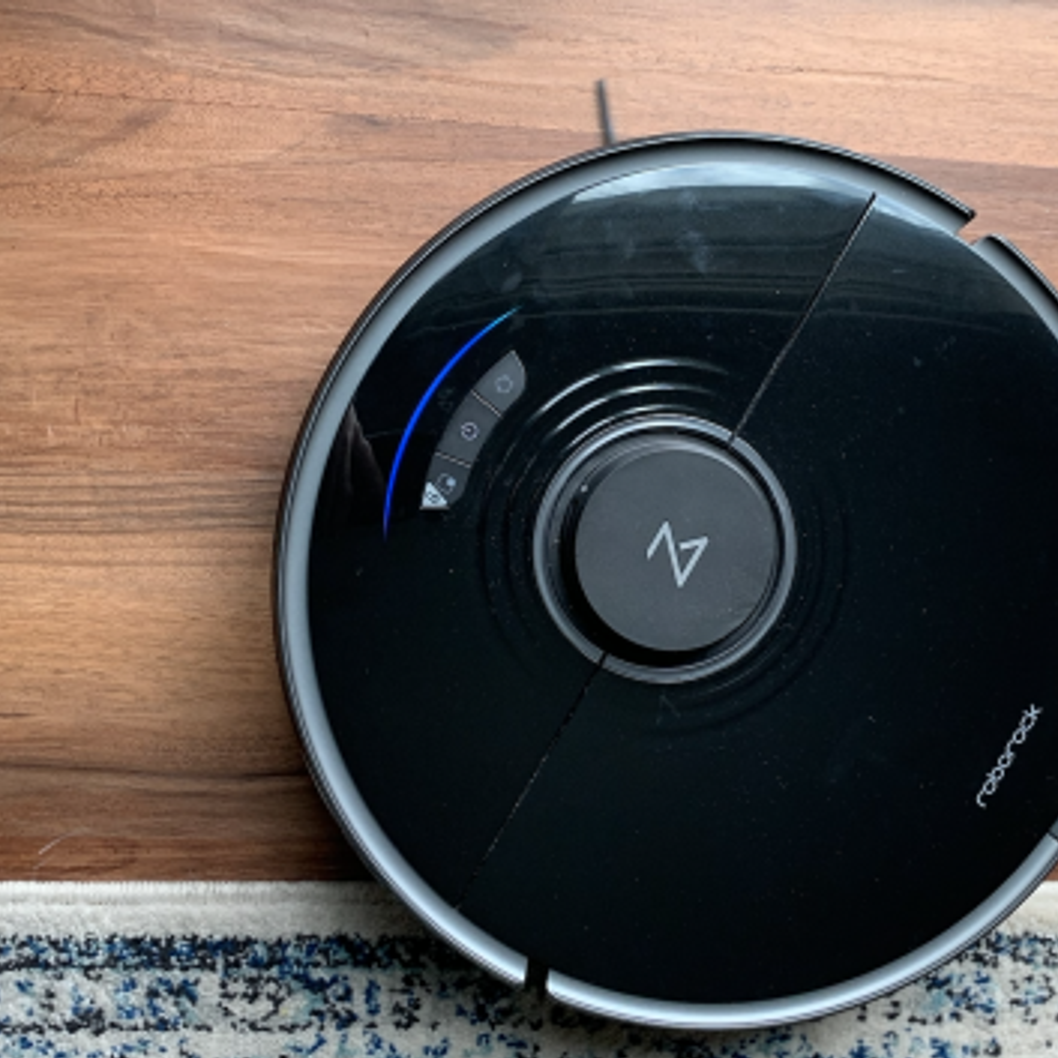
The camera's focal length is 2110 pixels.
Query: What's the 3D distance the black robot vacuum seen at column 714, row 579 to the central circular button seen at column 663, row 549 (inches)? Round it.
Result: Approx. 1 in.
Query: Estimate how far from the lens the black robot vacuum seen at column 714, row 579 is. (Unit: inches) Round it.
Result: Approx. 33 in.
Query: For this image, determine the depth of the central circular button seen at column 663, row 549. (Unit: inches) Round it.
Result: Approx. 33 in.
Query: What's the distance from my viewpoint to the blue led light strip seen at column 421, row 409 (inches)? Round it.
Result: Approx. 32 in.
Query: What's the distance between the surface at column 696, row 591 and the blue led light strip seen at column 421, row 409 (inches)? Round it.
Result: Approx. 5 in.
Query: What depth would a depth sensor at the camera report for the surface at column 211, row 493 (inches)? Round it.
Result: Approx. 35 in.
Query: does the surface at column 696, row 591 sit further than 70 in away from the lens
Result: No.
